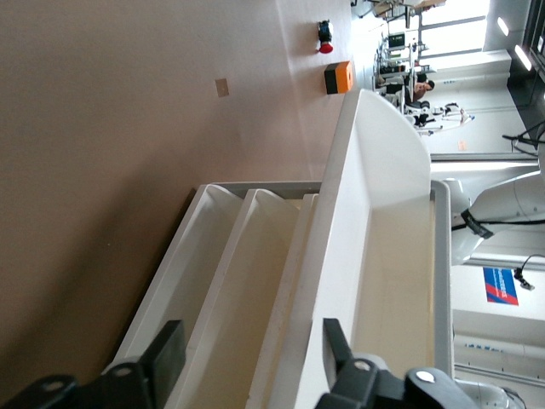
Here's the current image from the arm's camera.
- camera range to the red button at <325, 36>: 850 millimeters.
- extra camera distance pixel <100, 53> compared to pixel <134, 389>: 193 millimeters.
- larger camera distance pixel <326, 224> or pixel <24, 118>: Pixel <24, 118>.
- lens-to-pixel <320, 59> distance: 900 millimeters.
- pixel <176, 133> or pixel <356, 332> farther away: Pixel <176, 133>.
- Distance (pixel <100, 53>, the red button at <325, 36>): 699 millimeters.
